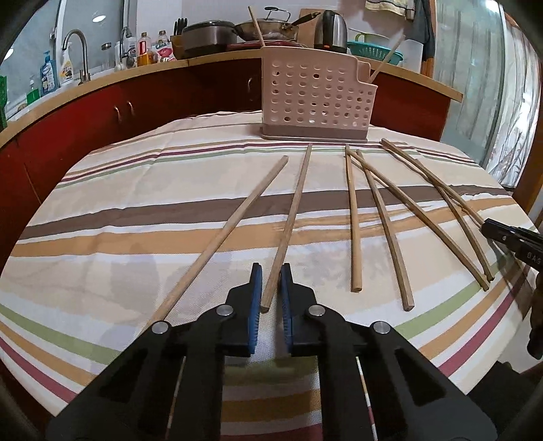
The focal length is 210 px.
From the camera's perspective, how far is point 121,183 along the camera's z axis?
0.215 metres

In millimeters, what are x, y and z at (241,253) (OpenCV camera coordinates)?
(-22, 24, 144)

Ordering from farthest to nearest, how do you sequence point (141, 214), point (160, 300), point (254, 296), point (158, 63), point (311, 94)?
point (158, 63), point (311, 94), point (141, 214), point (160, 300), point (254, 296)

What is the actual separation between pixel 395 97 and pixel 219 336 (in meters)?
0.801

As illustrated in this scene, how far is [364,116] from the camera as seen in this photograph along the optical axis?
0.955ft

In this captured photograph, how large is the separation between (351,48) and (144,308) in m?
1.162

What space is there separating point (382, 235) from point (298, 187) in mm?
93

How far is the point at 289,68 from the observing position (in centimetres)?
23.1

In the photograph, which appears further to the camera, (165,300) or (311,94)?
(311,94)

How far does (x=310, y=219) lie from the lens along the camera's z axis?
17.1 centimetres

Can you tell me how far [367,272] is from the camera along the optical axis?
0.434ft

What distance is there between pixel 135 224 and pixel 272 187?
0.450ft

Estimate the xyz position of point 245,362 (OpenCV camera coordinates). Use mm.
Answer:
(-14, 74, 89)

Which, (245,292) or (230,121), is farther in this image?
(230,121)

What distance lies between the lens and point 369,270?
133mm

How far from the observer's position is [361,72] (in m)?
0.273

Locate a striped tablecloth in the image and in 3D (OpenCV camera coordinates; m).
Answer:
[169,210], at (-0.094, -0.008, 0.176)

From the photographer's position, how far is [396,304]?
112mm
